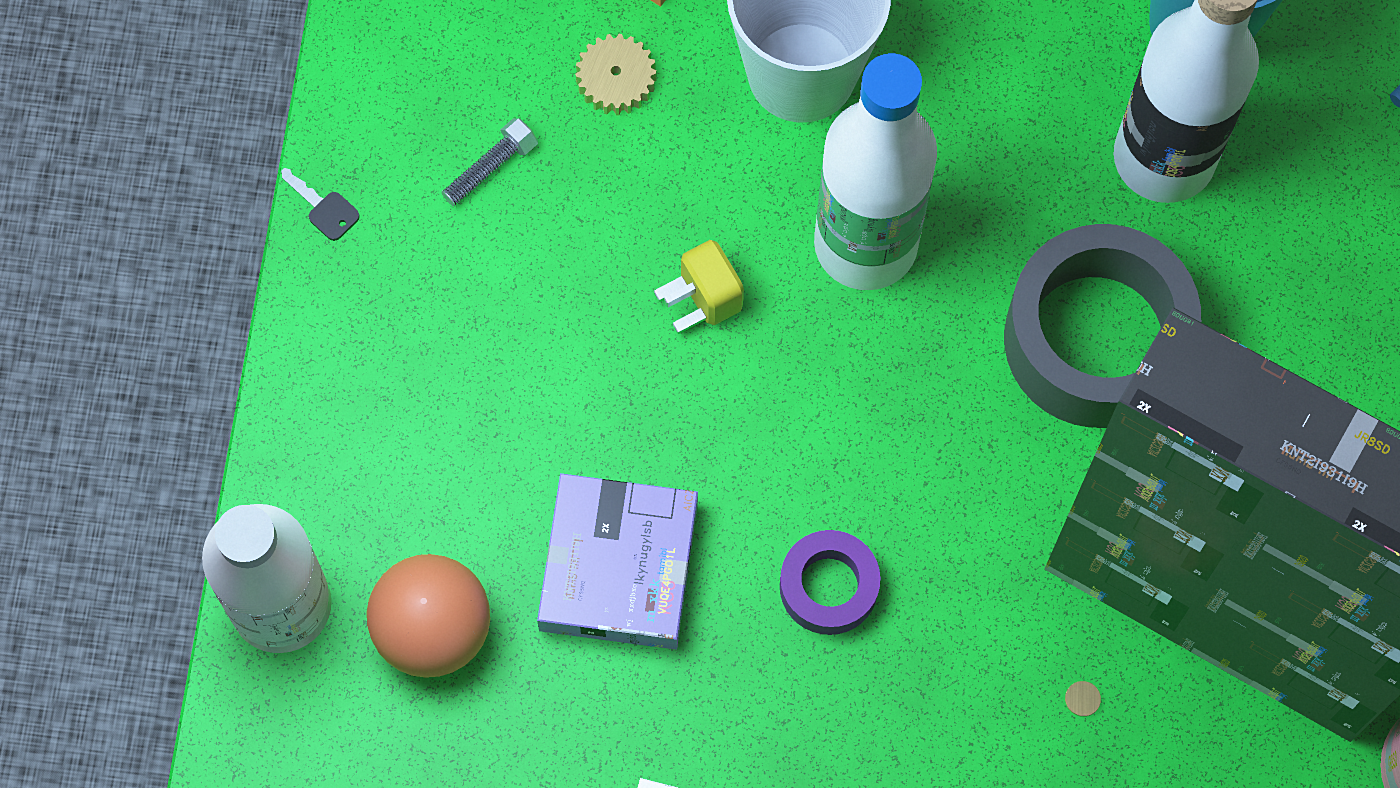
Question: Please compute the straight-line distance between the coin @ (1082, 698) and the bottle @ (876, 179). (in m)
Answer: It comes to 0.31 m.

Question: How far away from the viewer does the bottle @ (876, 179) sit, in m?
Answer: About 1.64 m.

Question: Distance of the ball @ (428, 615) from the lens, in m?
Answer: It's roughly 1.66 m from the lens.

Question: Estimate depth: the coin @ (1082, 698). (in m)
Answer: Its depth is about 1.71 m.

